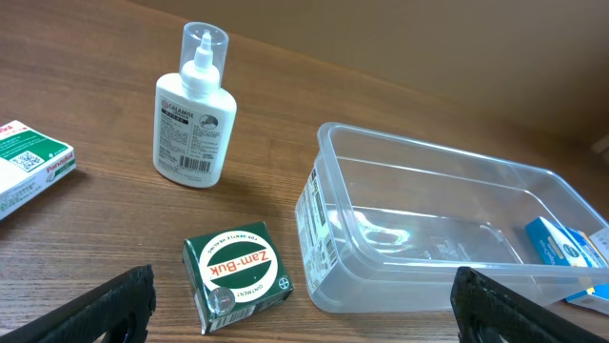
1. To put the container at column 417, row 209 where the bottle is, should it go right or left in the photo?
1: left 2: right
1
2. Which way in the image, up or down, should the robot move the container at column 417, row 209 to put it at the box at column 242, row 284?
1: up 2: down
2
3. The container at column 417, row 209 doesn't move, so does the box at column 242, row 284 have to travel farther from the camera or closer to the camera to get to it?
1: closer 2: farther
2
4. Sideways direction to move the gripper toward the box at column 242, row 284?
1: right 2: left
2
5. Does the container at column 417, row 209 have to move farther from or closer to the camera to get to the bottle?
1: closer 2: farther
1
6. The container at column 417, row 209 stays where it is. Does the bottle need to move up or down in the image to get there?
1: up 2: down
2
